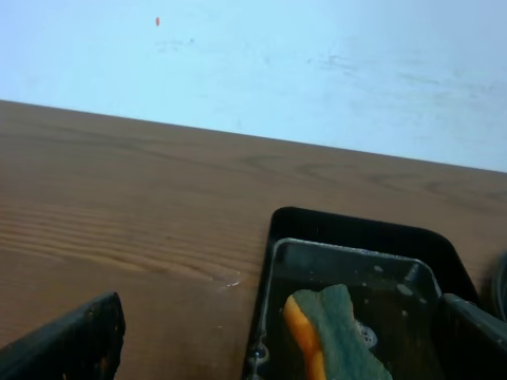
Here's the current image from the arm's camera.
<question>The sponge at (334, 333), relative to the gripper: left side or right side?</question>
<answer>Easy: right.</answer>
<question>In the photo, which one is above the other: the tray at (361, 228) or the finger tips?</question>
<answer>The tray at (361, 228) appears above the finger tips in the photo.</answer>
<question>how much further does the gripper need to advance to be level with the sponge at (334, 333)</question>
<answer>Approximately 107 millimeters.</answer>
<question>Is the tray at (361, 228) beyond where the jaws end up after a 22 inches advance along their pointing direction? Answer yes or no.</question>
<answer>no</answer>
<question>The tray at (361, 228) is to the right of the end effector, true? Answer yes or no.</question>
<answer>yes</answer>
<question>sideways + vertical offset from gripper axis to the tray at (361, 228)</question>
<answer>Go 89 millimeters right and 126 millimeters down.</answer>
